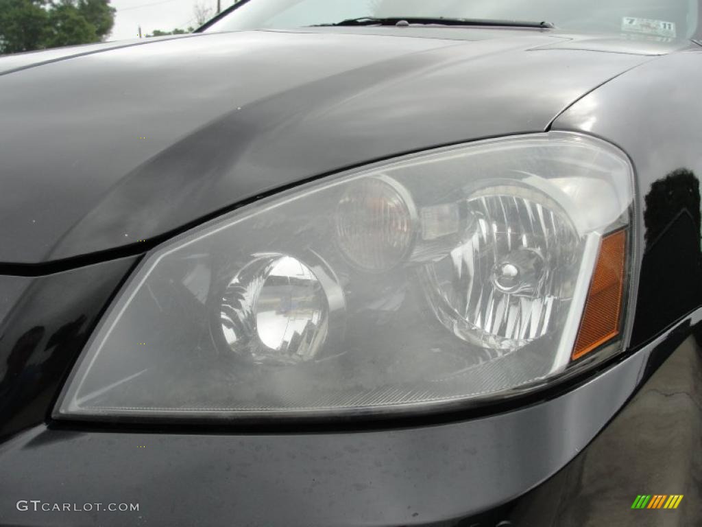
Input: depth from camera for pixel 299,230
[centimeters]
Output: 99.2 centimeters
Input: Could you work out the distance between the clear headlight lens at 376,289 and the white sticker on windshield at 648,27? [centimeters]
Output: 100.3 centimeters
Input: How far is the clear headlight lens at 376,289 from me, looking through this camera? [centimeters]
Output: 97.3 centimeters
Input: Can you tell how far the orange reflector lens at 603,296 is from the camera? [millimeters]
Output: 989 millimeters
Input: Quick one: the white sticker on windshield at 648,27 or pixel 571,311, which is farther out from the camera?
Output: the white sticker on windshield at 648,27
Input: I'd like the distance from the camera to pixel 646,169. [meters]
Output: 1.049 meters
